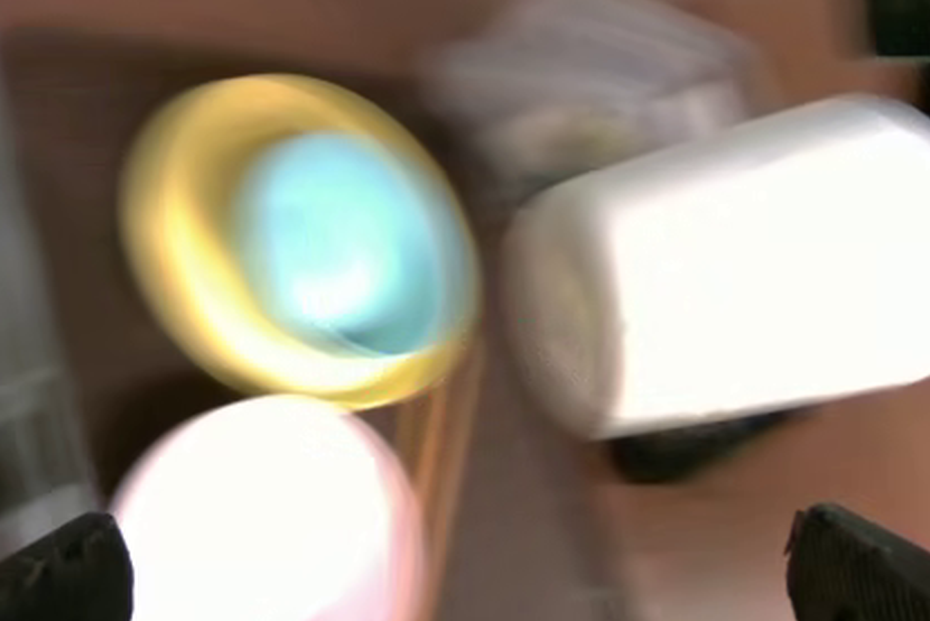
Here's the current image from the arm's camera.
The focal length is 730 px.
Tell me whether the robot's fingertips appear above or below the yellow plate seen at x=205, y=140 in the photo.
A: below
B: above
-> A
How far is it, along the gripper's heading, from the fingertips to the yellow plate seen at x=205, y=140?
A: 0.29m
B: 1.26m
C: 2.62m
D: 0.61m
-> A
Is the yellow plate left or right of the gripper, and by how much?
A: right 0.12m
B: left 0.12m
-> B
